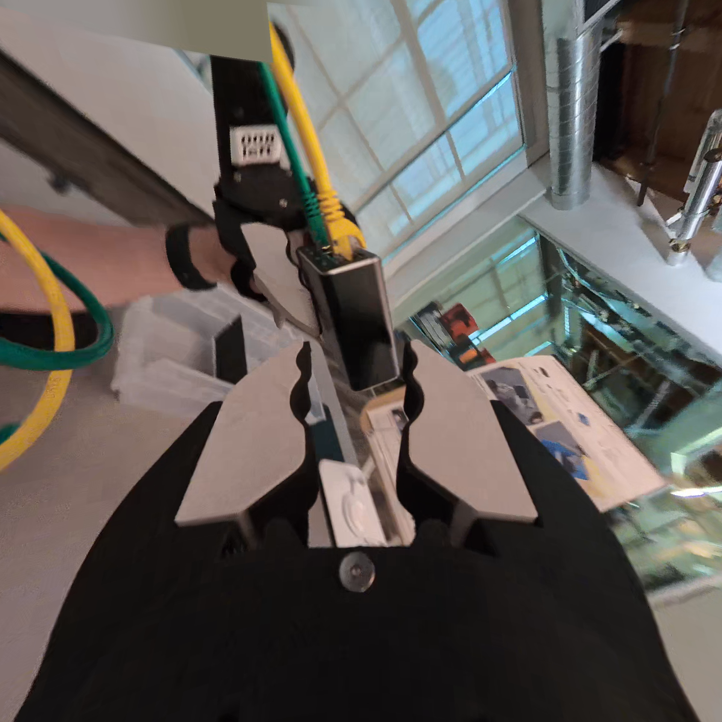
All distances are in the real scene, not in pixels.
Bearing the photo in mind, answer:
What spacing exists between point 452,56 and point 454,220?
4.538 feet

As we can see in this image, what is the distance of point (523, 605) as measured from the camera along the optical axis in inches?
1.83

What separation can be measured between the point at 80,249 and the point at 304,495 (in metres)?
0.350

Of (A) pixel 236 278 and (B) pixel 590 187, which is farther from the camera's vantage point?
(B) pixel 590 187

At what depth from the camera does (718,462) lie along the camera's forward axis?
170.17 inches

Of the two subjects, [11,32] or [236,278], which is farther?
[11,32]

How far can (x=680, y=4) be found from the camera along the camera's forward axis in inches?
62.75

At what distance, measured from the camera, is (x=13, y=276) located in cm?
27.5

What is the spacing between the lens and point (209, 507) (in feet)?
0.210

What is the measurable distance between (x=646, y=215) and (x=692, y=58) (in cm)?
99.6

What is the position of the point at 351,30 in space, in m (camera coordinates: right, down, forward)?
(-0.064, -2.308, 2.117)

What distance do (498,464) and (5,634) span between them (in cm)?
35.5

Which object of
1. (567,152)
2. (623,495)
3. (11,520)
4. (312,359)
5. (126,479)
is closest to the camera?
(11,520)

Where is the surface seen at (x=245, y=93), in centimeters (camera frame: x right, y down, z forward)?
(-6.9, -15.9, 18.0)

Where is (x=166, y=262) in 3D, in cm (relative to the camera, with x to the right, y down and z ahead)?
(-19.2, -9.7, 29.9)

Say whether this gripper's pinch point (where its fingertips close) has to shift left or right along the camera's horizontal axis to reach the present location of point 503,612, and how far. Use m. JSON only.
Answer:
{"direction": "right", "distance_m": 0.023}

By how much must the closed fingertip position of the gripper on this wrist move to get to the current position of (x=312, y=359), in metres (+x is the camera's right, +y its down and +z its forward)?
(-0.139, 0.003, 0.738)

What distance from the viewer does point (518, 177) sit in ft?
10.789

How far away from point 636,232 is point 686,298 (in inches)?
28.53

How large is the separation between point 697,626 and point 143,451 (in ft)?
15.296

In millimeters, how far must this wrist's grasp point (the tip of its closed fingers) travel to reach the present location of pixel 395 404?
467

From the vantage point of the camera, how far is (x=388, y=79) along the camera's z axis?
238.9 cm

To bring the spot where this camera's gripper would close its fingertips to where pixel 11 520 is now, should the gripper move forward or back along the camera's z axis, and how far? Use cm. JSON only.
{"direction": "forward", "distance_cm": 9.9}

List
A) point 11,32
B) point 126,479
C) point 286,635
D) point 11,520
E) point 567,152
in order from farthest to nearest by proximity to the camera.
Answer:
point 567,152 > point 11,32 > point 126,479 > point 11,520 > point 286,635

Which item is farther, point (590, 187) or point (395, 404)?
point (590, 187)

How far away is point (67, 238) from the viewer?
0.278 meters

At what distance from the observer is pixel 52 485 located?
0.275 meters
